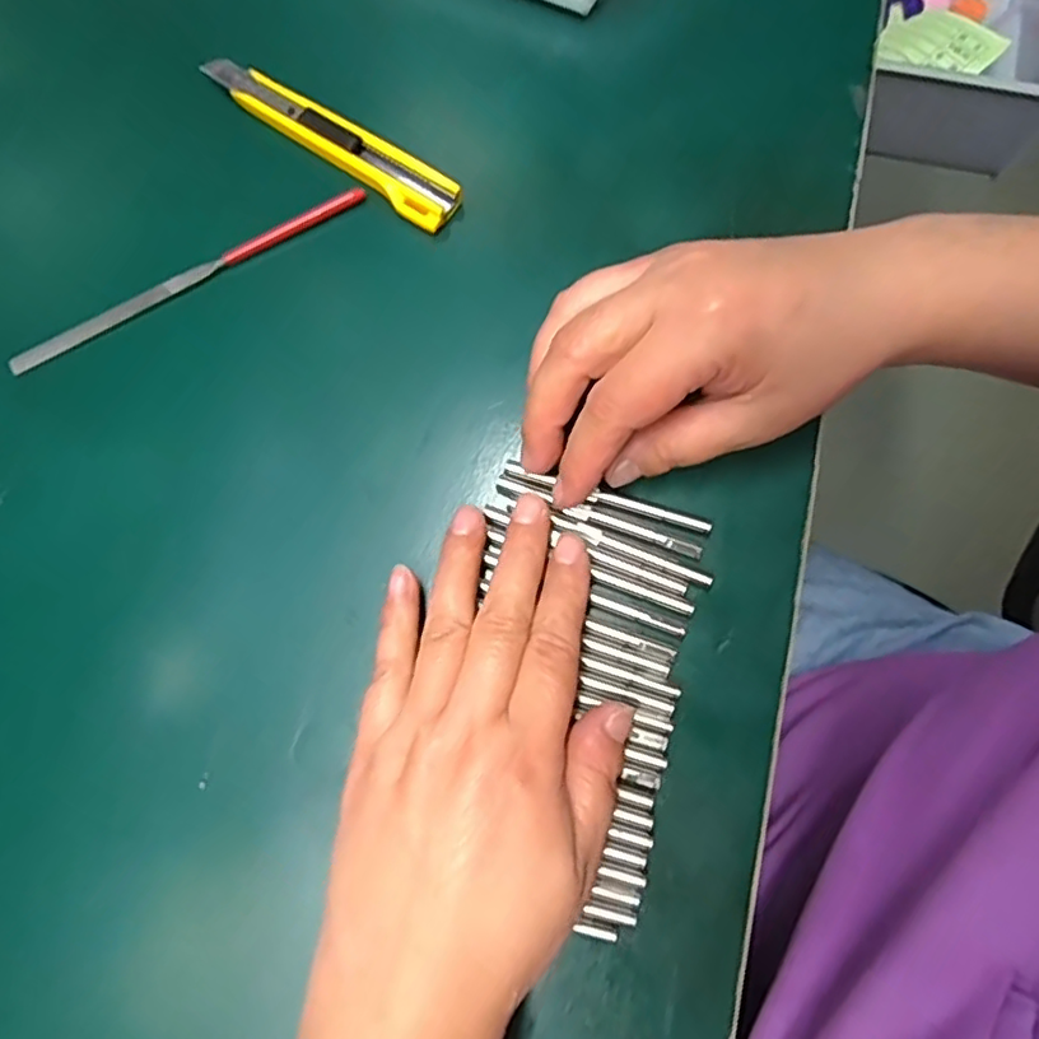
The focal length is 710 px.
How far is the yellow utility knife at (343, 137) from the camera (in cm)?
30.8
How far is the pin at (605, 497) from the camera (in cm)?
26.6
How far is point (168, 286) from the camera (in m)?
0.296
